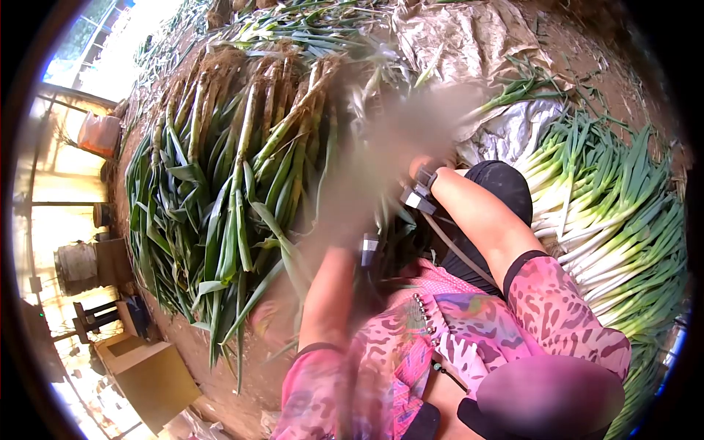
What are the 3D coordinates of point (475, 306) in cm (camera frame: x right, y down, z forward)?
(15.3, 10.9, 24.9)

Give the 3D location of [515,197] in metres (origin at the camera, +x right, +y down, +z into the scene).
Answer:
(0.272, -0.041, 0.318)

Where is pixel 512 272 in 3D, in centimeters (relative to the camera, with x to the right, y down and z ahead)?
(18.9, 6.1, 22.1)

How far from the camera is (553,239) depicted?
0.502m

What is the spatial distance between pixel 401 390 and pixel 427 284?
0.316m

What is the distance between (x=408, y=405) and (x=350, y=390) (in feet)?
0.226

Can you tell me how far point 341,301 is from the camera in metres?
0.367

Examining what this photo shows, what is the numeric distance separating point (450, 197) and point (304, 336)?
1.056ft

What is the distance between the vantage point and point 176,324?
1.246 meters

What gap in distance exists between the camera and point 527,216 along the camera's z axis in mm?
325

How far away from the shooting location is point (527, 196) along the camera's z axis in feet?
1.089

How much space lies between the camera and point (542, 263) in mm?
193

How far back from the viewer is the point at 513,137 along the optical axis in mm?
778

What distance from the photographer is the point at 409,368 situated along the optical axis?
7.81 inches

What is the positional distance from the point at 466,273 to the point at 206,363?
6.099 ft

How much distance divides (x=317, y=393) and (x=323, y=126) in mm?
603

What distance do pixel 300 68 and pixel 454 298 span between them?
0.817 meters

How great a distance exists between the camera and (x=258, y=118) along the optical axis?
0.581m
